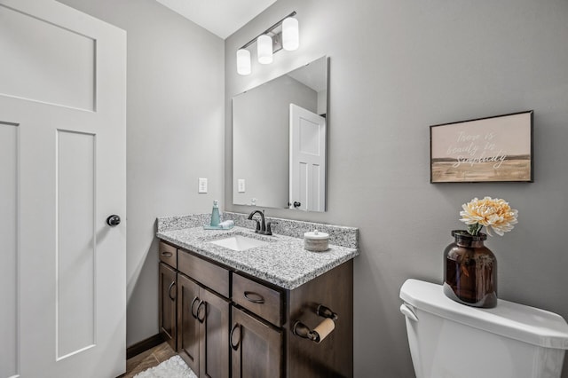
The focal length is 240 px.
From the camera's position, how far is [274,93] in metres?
1.74

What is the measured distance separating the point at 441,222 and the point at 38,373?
6.88ft

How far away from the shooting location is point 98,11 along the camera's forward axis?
1.48 metres

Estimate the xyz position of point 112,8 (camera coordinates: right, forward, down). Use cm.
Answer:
(-111, 154, -117)

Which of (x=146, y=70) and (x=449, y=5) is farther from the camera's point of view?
(x=146, y=70)

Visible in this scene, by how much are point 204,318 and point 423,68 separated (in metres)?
1.67

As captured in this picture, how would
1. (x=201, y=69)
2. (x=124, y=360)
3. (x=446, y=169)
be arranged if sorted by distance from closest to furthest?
(x=446, y=169) < (x=124, y=360) < (x=201, y=69)

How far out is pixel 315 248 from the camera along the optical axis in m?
1.23

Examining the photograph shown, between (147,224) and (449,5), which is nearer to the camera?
(449,5)

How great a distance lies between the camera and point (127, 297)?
163 centimetres

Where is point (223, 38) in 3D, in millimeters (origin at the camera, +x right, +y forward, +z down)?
(-548, 2145, -1355)

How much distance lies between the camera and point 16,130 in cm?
115

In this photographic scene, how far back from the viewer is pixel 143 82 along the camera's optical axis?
1.68m

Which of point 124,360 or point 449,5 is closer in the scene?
point 449,5

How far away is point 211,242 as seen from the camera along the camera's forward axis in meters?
1.54

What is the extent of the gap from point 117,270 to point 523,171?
2.06 metres

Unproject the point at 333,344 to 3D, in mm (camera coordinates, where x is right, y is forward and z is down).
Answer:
(237, 1146, 750)

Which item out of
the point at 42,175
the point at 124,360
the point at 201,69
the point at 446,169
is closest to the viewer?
the point at 446,169

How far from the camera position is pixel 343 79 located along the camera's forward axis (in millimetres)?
1384

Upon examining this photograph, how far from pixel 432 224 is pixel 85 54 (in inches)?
80.3

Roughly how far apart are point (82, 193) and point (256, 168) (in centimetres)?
109

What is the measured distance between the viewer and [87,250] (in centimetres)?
136

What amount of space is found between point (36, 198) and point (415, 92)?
194 cm
